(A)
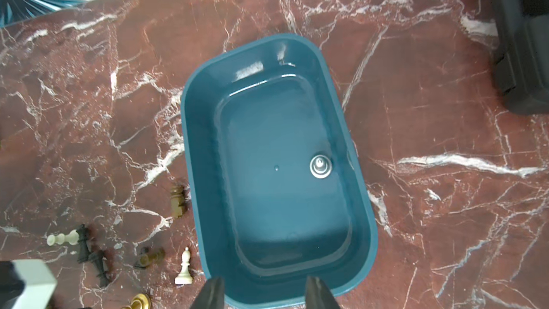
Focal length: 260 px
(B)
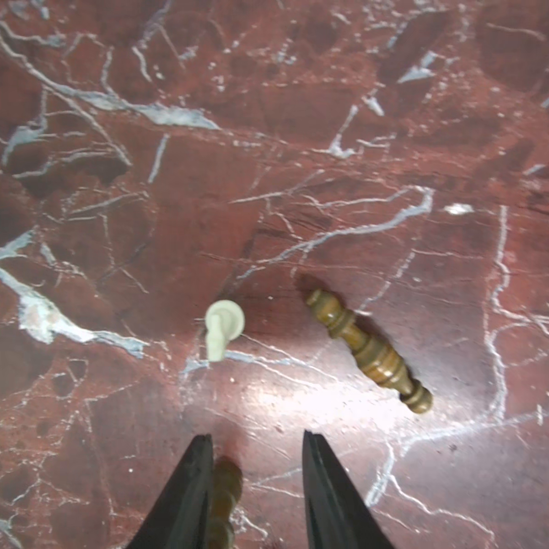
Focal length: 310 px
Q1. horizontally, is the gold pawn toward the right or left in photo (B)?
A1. right

